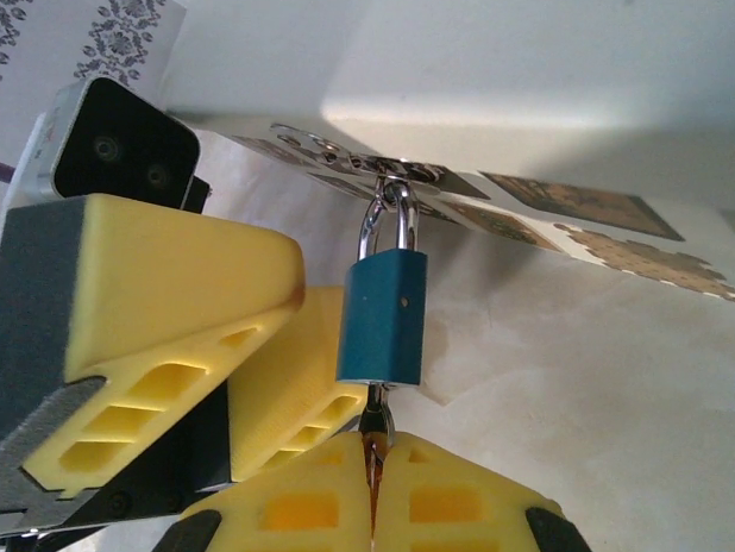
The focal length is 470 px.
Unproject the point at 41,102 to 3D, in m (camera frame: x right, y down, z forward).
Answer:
(-0.405, -0.215, 0.575)

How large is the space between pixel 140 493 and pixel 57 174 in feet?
0.300

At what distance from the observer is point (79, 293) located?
0.072 meters

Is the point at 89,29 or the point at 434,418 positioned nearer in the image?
the point at 434,418

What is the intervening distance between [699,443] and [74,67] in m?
0.737

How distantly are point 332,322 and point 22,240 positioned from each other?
6.8cm

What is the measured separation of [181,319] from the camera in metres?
0.073

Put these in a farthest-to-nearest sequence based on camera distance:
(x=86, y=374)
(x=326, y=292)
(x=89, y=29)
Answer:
(x=89, y=29) > (x=326, y=292) > (x=86, y=374)

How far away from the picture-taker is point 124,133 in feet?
0.485

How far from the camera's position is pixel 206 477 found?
0.426 feet

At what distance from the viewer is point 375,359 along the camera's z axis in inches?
3.27

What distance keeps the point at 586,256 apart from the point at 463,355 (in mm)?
45

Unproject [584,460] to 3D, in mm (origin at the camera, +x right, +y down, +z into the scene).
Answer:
(49, 41, 104)

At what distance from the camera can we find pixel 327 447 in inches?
3.28

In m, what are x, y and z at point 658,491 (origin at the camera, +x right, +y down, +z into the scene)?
(0.058, 0.043, 0.092)

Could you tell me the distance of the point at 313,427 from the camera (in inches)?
4.93

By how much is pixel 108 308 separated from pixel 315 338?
5.7 centimetres

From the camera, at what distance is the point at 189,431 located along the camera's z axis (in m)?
0.139

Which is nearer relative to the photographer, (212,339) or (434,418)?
(212,339)

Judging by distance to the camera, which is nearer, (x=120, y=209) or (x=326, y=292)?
(x=120, y=209)

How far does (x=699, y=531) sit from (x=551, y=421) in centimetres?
3.4

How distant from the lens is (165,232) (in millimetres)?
79

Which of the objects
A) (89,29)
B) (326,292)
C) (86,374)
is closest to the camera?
(86,374)
